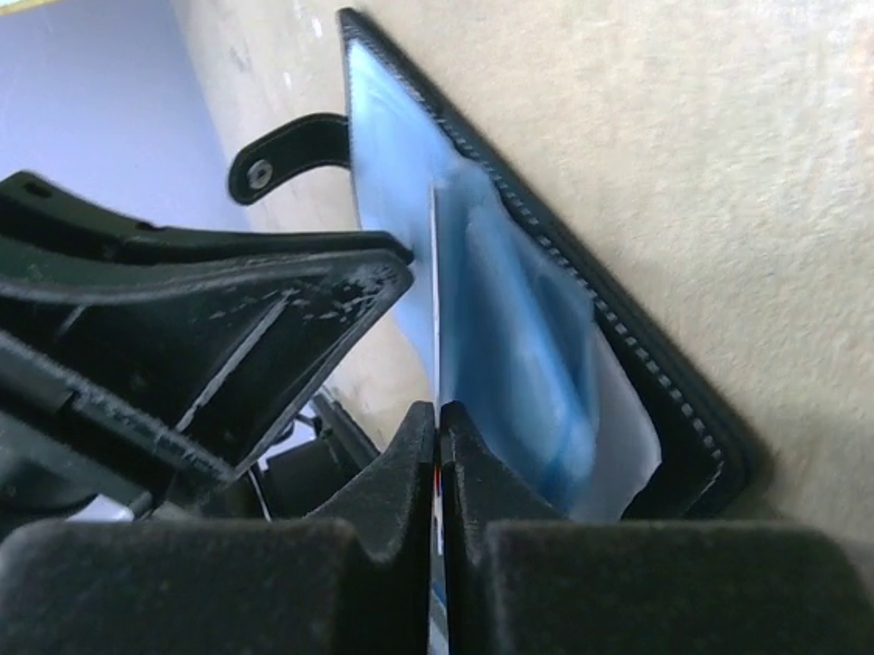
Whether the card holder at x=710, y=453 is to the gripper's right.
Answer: Yes
